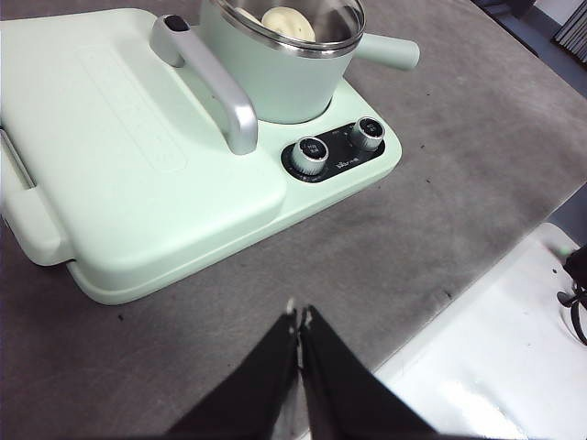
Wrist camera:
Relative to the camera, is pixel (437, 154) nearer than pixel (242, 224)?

no

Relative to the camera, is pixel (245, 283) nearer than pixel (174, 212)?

no

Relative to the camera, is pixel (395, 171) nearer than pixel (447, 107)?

yes

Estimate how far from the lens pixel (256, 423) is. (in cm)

7.0 centimeters

